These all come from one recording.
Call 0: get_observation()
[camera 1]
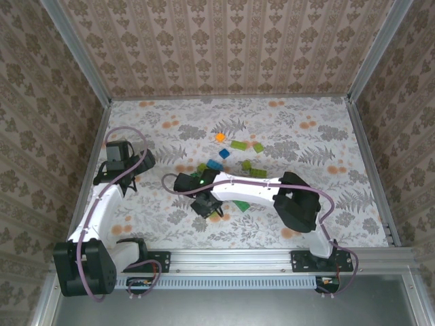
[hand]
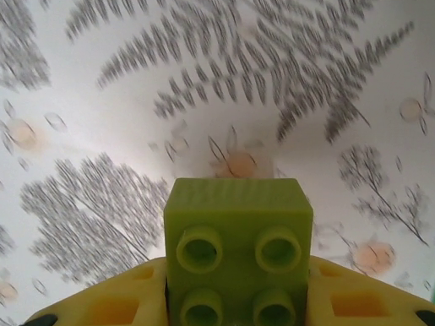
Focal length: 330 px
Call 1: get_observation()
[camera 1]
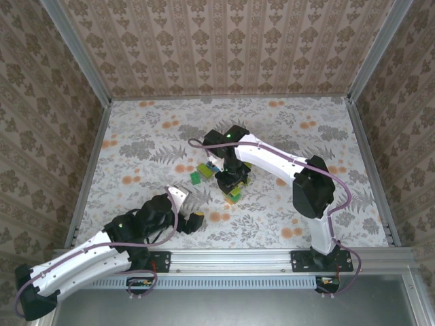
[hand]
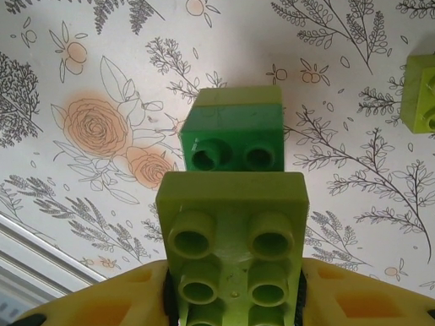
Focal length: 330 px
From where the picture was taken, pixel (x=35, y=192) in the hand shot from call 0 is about 0.130m away.
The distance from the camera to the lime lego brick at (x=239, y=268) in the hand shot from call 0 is 0.074m.
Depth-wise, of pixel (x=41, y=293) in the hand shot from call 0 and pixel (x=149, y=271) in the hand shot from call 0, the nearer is pixel (x=149, y=271) in the hand shot from call 0.
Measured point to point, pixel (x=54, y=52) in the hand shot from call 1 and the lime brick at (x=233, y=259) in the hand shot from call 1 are 0.151m apart.
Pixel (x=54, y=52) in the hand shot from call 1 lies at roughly 0.172m from the camera.
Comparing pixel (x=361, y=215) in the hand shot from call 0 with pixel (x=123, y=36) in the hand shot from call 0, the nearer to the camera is pixel (x=123, y=36) in the hand shot from call 0.
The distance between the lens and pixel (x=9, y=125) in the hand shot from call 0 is 0.121m.
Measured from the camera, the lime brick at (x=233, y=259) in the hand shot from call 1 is 0.081m away.
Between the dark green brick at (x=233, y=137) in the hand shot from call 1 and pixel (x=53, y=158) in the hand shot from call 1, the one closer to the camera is the dark green brick at (x=233, y=137) in the hand shot from call 1.
